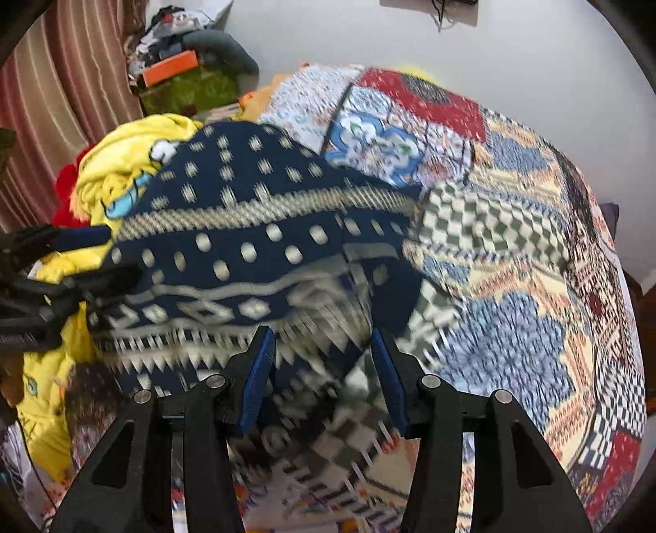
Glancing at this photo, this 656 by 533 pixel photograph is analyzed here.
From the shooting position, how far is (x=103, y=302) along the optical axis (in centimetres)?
9.9

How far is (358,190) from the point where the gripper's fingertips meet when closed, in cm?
9.0

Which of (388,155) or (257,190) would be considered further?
(388,155)

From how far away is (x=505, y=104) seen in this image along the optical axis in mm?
687

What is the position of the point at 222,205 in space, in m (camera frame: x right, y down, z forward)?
(-0.054, -0.036, 0.131)

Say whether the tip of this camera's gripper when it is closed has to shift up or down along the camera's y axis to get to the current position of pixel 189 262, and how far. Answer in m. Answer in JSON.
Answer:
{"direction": "up", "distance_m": 0.041}

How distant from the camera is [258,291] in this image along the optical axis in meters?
0.120

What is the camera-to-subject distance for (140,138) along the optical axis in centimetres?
22.8

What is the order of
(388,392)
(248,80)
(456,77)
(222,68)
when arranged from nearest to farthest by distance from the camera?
(388,392), (456,77), (222,68), (248,80)

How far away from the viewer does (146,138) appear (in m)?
0.230

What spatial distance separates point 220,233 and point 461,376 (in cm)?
16.1

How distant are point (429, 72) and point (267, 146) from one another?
1.112 meters

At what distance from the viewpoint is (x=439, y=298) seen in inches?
6.81

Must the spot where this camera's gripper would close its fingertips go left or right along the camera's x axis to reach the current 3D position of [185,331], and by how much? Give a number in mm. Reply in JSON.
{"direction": "left", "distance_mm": 70}

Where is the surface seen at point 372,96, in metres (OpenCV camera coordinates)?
(0.073, -0.242, 0.287)

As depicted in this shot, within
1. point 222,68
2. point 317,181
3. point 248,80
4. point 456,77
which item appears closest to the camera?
point 317,181

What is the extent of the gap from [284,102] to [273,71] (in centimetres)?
117.7

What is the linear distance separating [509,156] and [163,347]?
459mm

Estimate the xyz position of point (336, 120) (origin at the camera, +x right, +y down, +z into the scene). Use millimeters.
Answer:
(21, -192, 282)

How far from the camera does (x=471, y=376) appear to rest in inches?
4.91

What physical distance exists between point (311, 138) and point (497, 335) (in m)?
0.292

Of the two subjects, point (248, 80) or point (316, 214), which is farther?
point (248, 80)

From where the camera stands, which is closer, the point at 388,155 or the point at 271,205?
the point at 271,205

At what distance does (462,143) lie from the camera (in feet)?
0.973

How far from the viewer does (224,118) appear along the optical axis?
0.653 meters

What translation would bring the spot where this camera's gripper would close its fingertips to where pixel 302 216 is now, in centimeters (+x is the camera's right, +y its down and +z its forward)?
(-1.0, -6.6, 0.3)

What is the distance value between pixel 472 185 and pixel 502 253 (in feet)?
0.317
